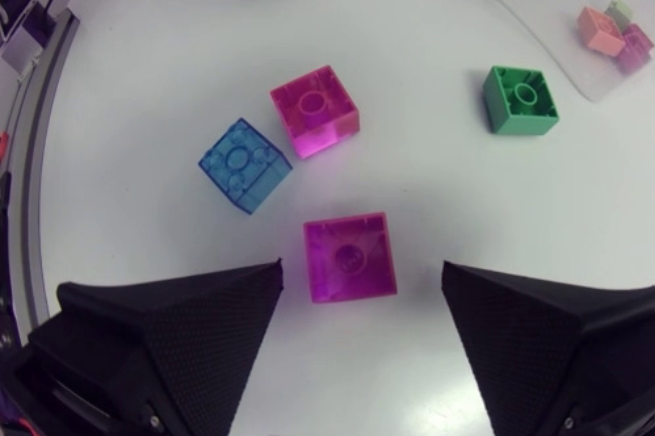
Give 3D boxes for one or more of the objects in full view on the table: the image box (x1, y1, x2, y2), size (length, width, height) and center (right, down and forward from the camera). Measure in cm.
- translucent blue toy block: [198, 118, 291, 214], [3.5, 3.1, 1.9], [-3.9, -2.3, 13.8] cm
- green toy block: [483, 67, 559, 135], [3.9, 3.5, 2.3], [9.7, -5.7, 12.3] cm

